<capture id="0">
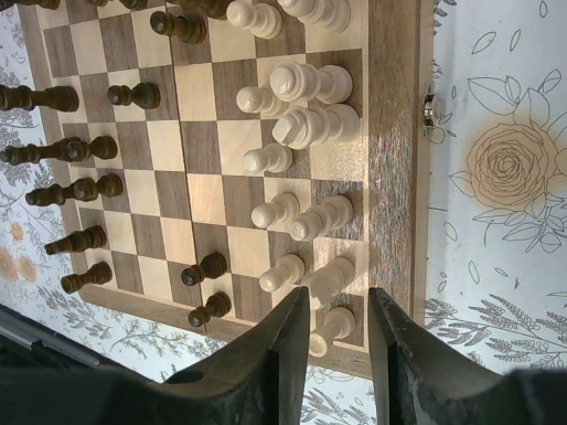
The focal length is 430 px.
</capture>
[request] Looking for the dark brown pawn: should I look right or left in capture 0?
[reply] left
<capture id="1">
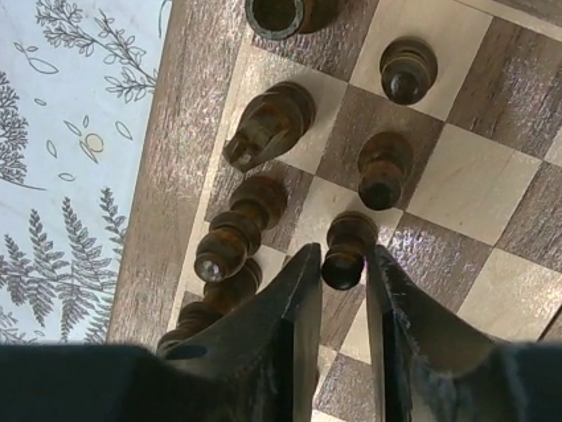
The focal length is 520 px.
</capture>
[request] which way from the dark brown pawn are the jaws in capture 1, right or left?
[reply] left
